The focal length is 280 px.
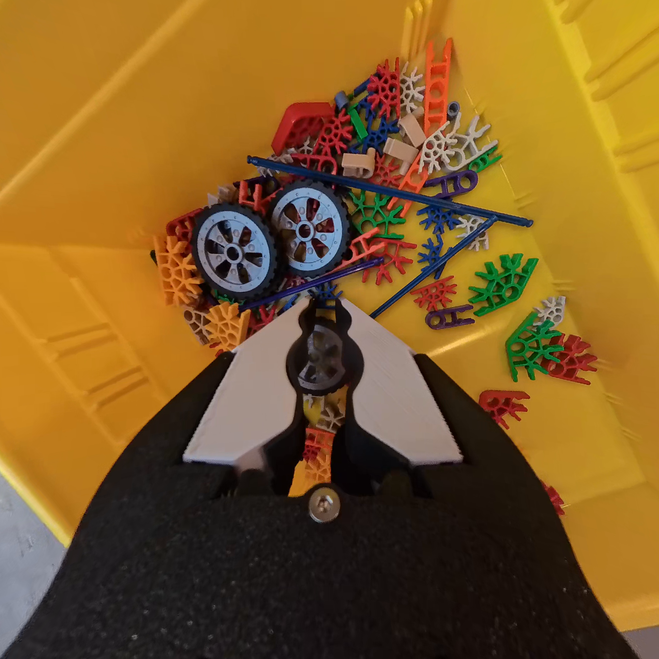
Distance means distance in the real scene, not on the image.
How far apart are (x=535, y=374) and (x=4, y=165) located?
0.763ft

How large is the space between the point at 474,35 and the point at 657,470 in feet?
0.74

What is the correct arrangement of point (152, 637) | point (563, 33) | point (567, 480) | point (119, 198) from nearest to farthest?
point (152, 637), point (563, 33), point (119, 198), point (567, 480)

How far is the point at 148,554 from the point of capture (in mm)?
45

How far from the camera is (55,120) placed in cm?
7.7

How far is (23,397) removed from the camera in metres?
0.09

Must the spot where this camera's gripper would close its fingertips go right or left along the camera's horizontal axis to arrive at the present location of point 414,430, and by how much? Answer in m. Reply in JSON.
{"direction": "right", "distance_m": 0.022}

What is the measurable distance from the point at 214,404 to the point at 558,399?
17.9 centimetres

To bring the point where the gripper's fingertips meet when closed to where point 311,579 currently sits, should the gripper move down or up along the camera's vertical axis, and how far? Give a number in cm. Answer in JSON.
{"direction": "down", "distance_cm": 5.3}

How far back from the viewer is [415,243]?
0.14 m

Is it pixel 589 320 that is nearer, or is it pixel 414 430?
pixel 414 430

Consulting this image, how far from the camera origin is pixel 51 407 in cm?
9.6

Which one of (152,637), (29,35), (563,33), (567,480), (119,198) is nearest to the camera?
(152,637)

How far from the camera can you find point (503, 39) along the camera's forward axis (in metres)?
0.10

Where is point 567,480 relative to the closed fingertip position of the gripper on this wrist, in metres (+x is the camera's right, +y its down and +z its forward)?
(0.142, 0.104, 0.013)

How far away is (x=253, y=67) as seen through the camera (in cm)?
9.4

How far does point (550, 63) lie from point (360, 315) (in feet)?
0.34

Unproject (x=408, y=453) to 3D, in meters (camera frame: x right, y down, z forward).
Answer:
(0.019, 0.029, 0.065)

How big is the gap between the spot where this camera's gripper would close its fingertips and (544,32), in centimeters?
12.2

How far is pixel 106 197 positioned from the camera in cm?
11.1

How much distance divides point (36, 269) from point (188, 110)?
0.09 metres

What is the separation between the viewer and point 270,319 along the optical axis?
0.15 metres

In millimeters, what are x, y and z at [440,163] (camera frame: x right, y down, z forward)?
(54, -80, 134)

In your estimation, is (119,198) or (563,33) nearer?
(563,33)

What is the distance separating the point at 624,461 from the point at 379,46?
24.6 cm

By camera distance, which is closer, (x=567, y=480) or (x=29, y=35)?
(x=29, y=35)

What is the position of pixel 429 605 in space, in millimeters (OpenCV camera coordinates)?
(15, 41, 41)
